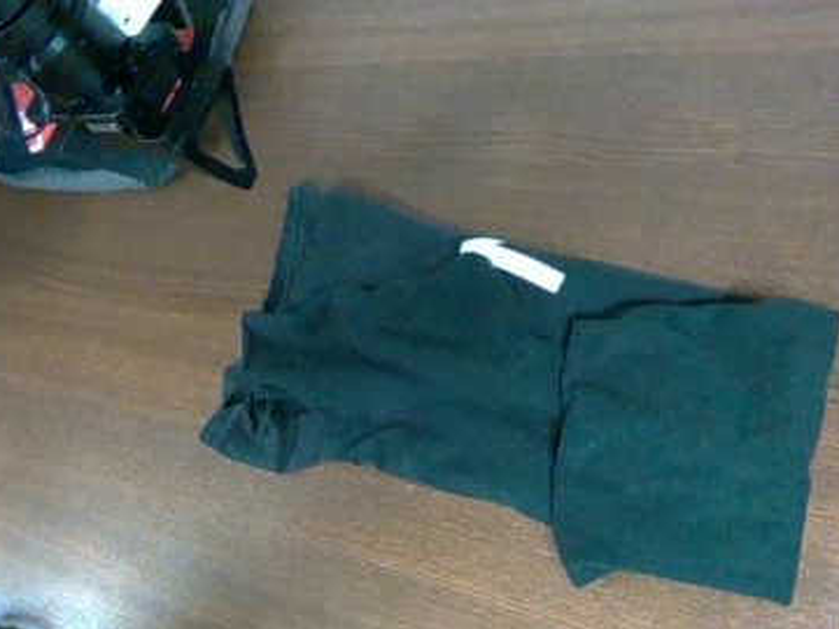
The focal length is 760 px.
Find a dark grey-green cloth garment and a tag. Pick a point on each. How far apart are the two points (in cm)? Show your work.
Dark grey-green cloth garment: pixel (604, 404), depth ≈ 46.9 cm
Tag: pixel (506, 259), depth ≈ 55.2 cm
Difference across the image ≈ 11.6 cm
Depth difference = 55.2 - 46.9 = 8.3 cm
Straight-line distance = √(difference across the image² + depth difference²) = √(11.6² + 8.3²) = 14.3 cm
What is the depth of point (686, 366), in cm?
45.8
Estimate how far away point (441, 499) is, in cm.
52.2
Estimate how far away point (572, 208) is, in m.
0.568
